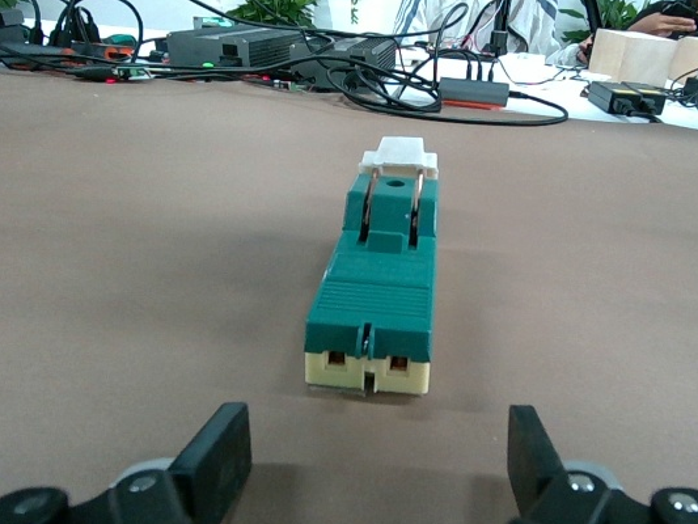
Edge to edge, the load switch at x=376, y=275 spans 4.2 centimetres.
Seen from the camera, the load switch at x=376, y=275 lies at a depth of 19.5 centimetres.
